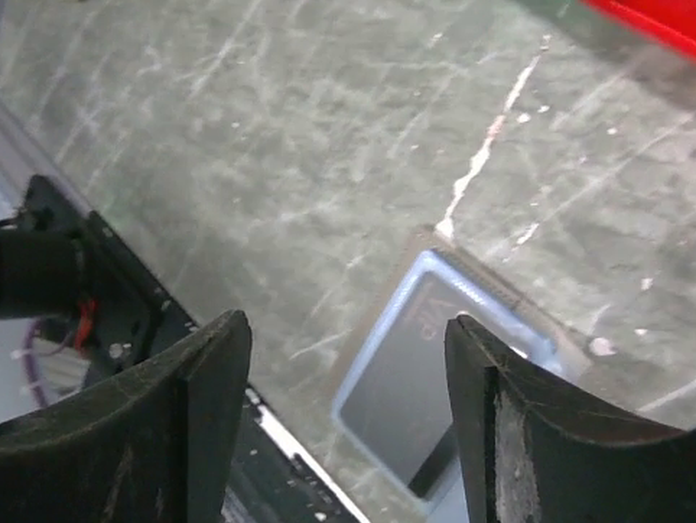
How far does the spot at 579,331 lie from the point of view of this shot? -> Estimated at 21.6cm.
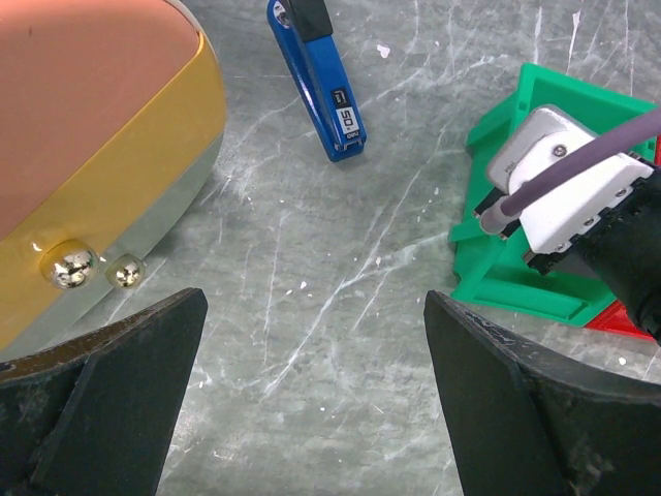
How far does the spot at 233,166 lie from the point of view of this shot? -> Estimated at 33.5cm.
